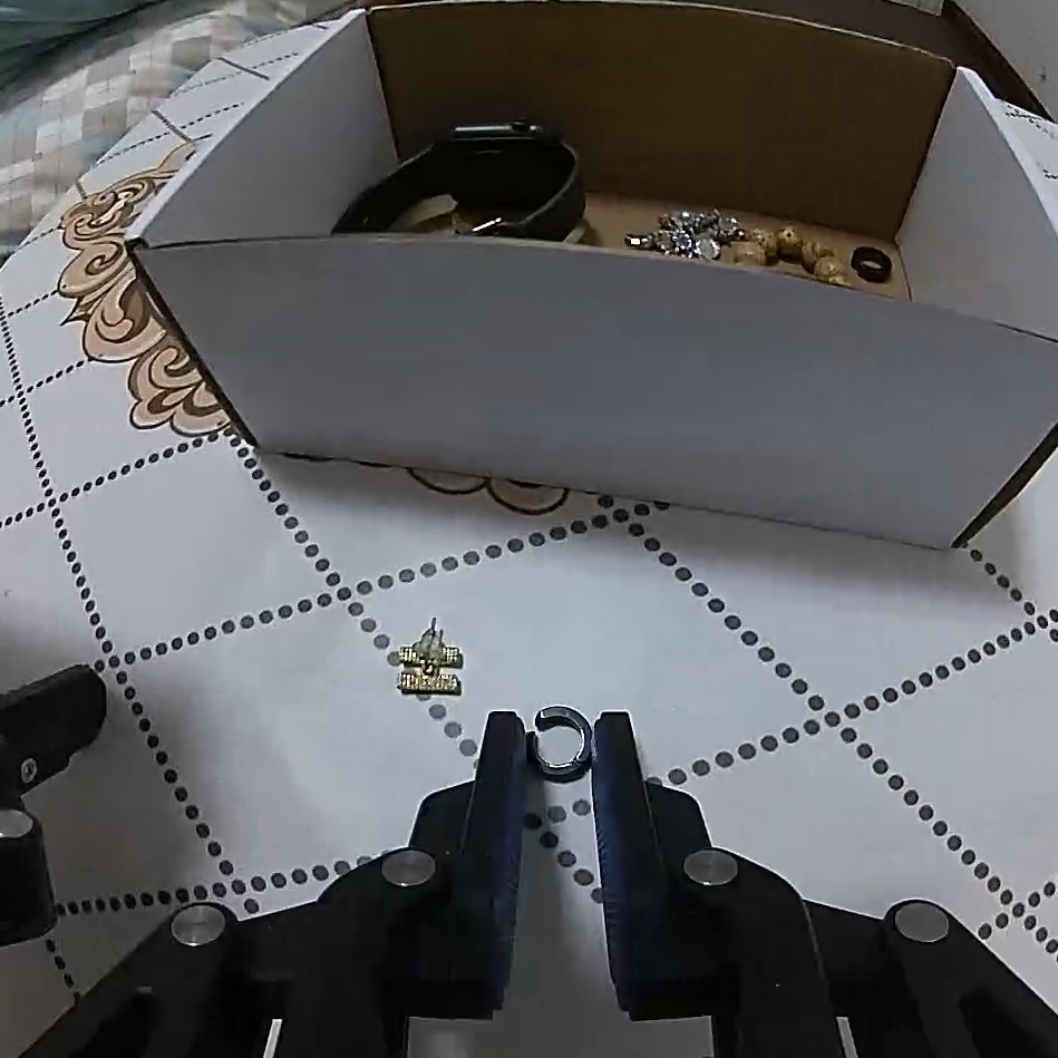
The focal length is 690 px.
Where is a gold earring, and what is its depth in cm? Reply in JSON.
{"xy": [432, 669], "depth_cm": 13.7}
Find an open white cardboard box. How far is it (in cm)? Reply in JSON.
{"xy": [619, 382], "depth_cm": 11.8}
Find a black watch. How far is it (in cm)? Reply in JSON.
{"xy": [485, 182], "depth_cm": 18.6}
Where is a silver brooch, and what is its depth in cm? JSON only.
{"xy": [687, 241], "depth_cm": 18.6}
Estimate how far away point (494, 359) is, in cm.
11.8
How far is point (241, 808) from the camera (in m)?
0.126
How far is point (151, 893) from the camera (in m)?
0.117
